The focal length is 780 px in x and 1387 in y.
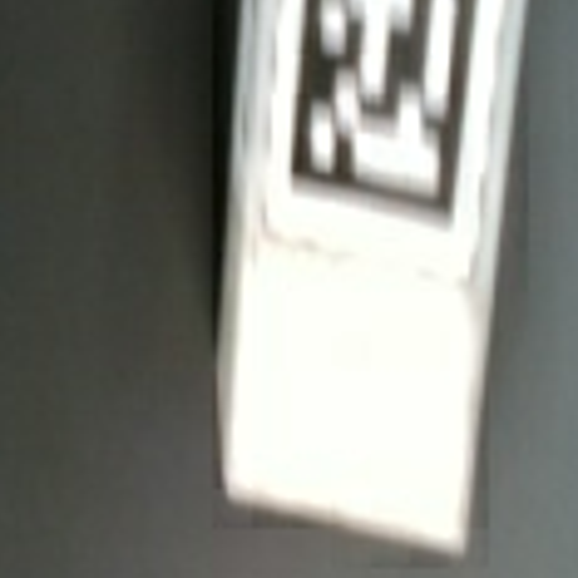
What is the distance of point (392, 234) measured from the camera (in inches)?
3.72

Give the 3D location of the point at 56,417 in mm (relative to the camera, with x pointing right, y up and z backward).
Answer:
(-37, -12, -123)

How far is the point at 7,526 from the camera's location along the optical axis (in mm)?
123

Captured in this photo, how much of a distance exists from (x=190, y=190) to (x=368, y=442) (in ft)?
0.134

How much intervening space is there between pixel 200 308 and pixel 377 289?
0.038 m

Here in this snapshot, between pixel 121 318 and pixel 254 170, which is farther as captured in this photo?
pixel 121 318

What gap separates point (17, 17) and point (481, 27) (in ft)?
0.223

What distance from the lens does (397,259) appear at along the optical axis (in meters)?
0.095

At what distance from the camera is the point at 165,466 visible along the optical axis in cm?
12.5

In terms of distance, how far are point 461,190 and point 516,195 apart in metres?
0.037

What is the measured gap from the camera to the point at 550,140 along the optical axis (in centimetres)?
12.9

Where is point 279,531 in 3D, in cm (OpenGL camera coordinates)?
(-0.2, -2.2, -12.9)

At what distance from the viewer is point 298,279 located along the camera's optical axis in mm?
94

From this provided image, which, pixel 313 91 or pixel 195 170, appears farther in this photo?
pixel 195 170

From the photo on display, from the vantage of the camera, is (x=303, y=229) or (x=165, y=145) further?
(x=165, y=145)

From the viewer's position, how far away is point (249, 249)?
3.66 inches

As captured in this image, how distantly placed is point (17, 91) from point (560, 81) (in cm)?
8.5

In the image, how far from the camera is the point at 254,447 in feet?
0.310

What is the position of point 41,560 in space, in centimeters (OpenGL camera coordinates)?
(-4.0, -2.5, -12.4)

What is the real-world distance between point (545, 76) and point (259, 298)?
59mm

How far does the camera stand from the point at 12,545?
12.4cm
